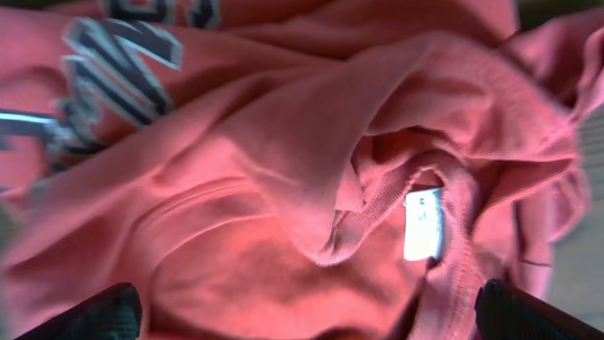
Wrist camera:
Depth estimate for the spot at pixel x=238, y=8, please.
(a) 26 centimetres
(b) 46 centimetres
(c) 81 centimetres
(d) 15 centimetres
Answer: (d)
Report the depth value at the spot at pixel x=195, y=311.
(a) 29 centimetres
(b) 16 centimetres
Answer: (b)
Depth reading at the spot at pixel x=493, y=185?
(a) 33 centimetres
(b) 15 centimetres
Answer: (b)
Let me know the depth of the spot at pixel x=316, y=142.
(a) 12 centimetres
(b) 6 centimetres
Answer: (a)
